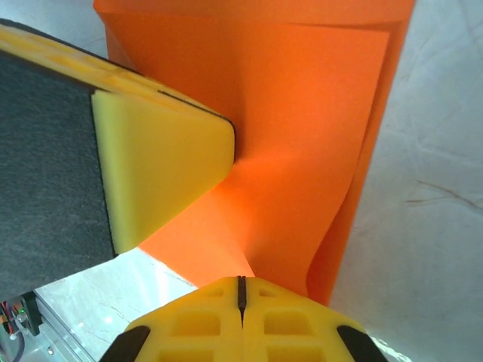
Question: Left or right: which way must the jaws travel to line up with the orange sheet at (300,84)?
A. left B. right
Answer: B

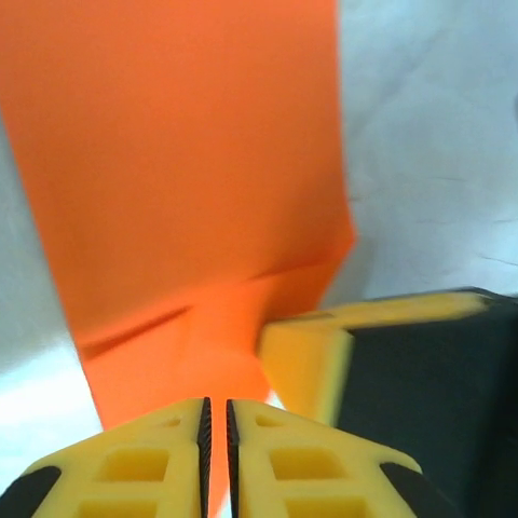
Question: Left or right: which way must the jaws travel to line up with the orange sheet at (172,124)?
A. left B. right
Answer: A

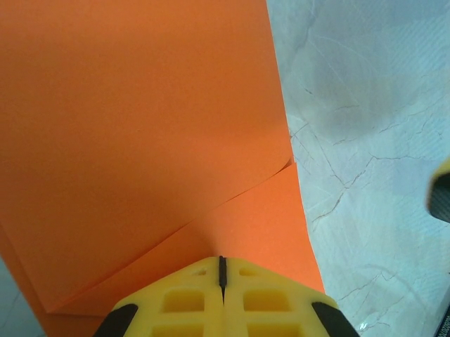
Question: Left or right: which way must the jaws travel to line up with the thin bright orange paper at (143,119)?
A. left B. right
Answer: A

